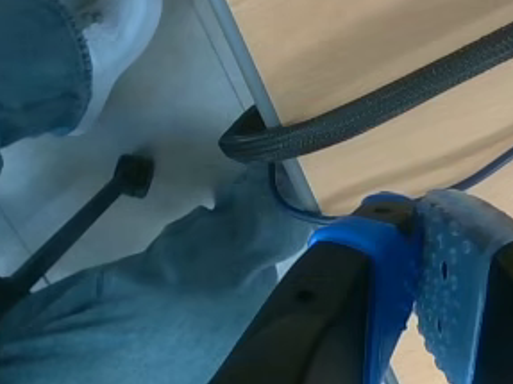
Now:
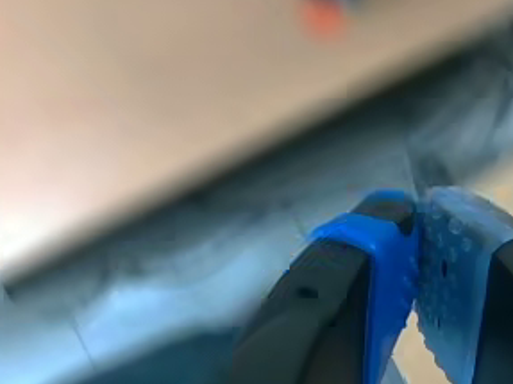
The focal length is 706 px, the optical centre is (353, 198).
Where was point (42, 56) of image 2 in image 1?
out of view
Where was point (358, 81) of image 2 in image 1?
out of view
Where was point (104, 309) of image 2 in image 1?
out of view
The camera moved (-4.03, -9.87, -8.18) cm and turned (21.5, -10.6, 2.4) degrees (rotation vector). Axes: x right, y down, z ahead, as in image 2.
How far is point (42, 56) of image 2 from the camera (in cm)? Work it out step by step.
In image 1: out of view, so can't triangulate
Depth by eye ≈ 46.2 cm
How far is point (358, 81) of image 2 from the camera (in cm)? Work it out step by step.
In image 1: out of view, so can't triangulate
Depth by eye ≈ 44.1 cm
